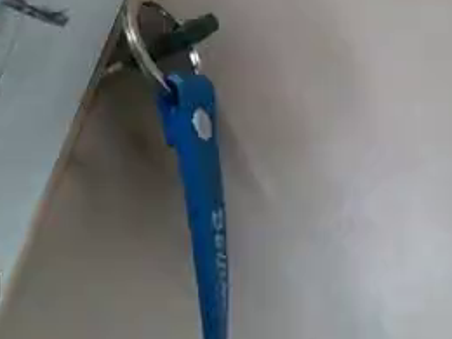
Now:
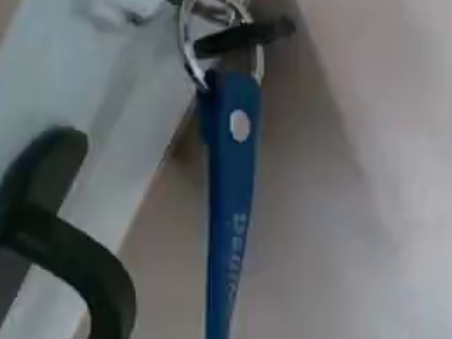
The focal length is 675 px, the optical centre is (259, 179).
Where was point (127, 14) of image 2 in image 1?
out of view
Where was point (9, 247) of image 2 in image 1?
out of view
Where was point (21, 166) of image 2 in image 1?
out of view
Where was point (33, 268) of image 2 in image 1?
out of view
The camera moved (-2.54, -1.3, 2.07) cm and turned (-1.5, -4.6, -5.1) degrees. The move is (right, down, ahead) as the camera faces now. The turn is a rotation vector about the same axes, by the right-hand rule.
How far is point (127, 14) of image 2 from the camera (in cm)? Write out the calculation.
Same point in image 1: out of view, so can't triangulate
Depth ≈ 13.5 cm
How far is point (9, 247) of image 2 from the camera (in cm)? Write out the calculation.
Same point in image 1: out of view, so can't triangulate
Depth ≈ 13.9 cm
